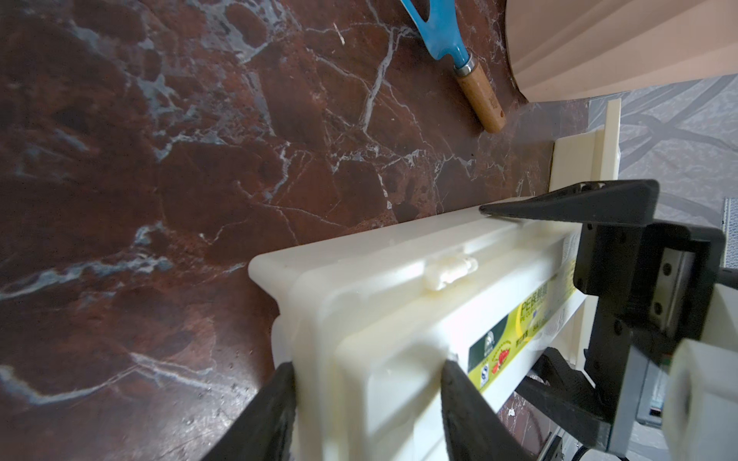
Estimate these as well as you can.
1. Distance between end-effector fingertips and the yellow-green label seen at [503, 341]? Report lengths in cm.
About 7.5 centimeters.
